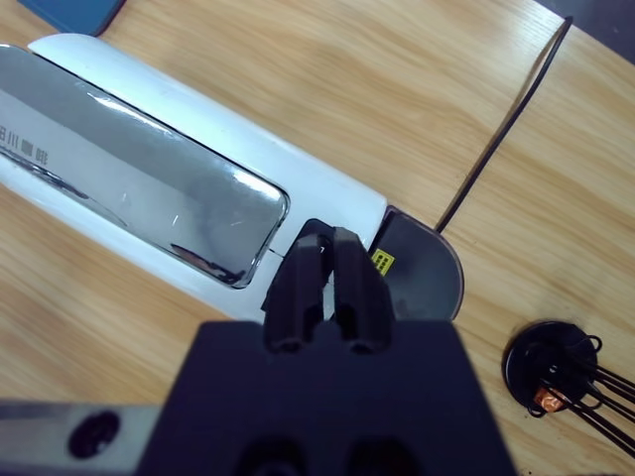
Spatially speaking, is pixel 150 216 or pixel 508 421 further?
pixel 508 421

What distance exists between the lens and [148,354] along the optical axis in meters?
0.362

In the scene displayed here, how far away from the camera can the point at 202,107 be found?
0.141m

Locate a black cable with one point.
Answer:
(505, 129)

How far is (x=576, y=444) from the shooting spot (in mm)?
354

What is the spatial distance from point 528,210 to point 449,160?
0.108 meters

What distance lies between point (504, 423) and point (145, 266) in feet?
1.389

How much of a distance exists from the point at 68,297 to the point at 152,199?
34.6 centimetres

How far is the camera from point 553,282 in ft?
1.126

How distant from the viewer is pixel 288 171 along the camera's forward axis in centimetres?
13.4

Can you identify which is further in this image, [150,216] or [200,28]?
[200,28]

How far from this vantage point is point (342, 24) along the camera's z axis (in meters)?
0.336

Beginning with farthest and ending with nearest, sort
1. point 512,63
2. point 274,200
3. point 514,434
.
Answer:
point 514,434, point 512,63, point 274,200

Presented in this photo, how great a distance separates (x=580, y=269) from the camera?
13.43 inches

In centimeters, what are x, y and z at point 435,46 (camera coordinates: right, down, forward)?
(12.5, -23.6, 33.4)

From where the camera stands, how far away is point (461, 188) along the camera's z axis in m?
0.340

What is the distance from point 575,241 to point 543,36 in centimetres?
24.0

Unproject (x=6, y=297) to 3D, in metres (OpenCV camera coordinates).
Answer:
(-0.410, 0.059, 0.364)
